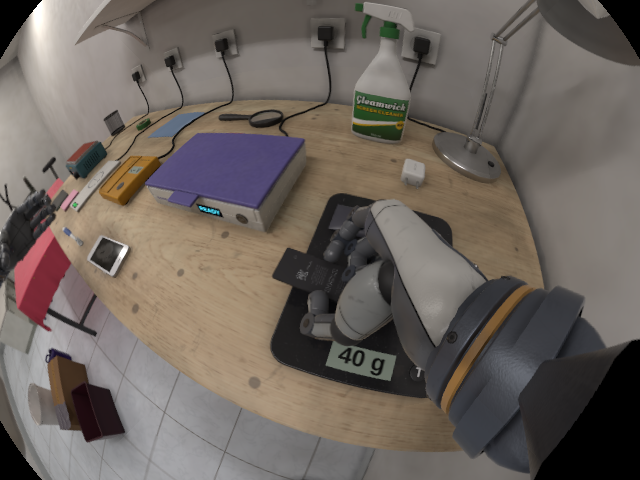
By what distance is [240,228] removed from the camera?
0.923 ft

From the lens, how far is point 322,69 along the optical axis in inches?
17.99

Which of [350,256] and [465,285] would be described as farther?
[350,256]

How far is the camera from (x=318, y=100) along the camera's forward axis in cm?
53.8

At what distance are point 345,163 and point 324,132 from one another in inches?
4.66

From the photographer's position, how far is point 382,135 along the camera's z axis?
379 millimetres

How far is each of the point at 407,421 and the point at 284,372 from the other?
0.13 meters

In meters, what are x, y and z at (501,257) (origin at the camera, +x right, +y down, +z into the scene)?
(0.265, 0.026, 0.247)

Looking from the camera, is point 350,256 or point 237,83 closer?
point 350,256

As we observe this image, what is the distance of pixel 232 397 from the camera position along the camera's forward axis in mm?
166

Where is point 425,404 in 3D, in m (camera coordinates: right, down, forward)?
(0.103, 0.161, 0.157)

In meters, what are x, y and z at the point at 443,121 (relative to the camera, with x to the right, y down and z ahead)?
(0.327, -0.314, 0.464)

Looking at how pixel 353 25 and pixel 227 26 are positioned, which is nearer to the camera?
pixel 353 25

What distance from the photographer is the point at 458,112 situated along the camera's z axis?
426 mm

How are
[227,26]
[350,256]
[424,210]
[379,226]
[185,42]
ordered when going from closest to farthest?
[379,226] → [350,256] → [424,210] → [227,26] → [185,42]

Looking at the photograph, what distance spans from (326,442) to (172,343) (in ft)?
3.26

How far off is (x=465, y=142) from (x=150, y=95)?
115.8cm

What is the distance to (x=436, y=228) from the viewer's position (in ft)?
0.84

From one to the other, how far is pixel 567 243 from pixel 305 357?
406 mm

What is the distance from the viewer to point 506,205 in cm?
30.8

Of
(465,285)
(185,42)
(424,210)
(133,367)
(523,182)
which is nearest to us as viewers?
(465,285)

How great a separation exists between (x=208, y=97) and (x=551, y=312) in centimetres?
89.3

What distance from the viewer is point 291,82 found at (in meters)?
0.51
